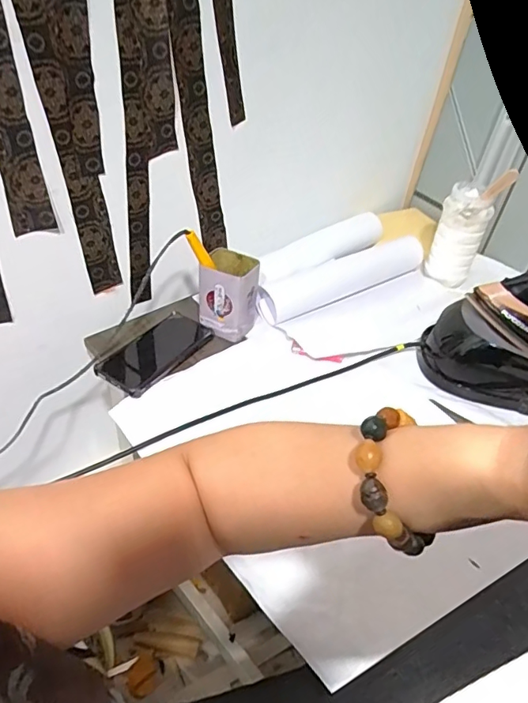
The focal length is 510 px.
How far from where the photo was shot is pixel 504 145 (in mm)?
882

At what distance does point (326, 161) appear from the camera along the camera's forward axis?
0.93 meters

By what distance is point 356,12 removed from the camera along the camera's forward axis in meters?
0.76

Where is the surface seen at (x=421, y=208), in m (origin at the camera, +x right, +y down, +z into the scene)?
(0.345, -0.314, 1.119)

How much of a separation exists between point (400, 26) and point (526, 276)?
1.588 ft

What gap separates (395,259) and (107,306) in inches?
19.38

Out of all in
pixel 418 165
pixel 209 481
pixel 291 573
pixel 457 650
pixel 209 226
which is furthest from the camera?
pixel 418 165

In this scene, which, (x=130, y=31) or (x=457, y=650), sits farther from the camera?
(x=130, y=31)

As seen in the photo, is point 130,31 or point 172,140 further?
point 172,140

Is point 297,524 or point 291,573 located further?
point 291,573

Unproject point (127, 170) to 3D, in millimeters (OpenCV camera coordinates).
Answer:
(-175, -233, 656)

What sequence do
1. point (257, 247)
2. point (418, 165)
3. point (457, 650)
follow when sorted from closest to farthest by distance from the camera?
point (457, 650) → point (257, 247) → point (418, 165)

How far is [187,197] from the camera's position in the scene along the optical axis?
28.35 inches

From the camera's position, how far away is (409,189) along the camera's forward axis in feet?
3.55

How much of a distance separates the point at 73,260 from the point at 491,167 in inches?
28.51

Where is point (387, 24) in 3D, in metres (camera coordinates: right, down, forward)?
(0.198, -0.523, 0.817)

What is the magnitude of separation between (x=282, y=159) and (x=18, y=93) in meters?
0.43

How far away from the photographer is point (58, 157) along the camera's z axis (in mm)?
594

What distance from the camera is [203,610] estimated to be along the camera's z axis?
3.338 feet

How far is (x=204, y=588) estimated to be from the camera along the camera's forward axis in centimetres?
118.4

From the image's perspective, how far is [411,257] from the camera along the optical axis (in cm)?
89.8

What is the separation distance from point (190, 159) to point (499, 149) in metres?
0.55

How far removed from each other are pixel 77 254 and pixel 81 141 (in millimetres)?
143
